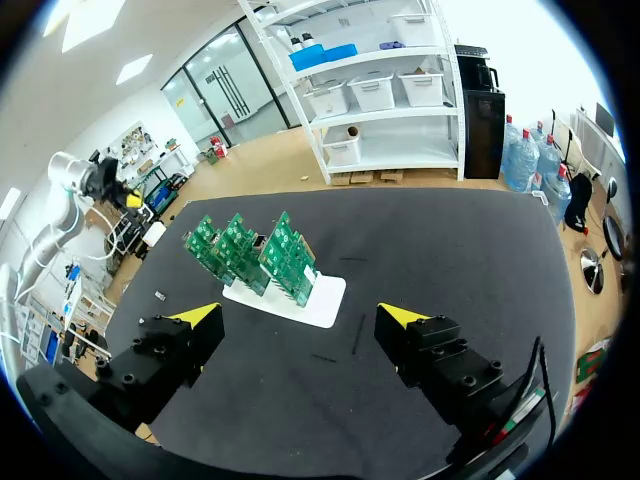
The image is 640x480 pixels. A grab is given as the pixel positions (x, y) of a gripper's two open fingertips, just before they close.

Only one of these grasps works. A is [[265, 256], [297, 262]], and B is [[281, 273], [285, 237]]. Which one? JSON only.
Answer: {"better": "A", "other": "finger_hits_object"}

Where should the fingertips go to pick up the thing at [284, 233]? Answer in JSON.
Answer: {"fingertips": [[265, 283], [300, 224]]}

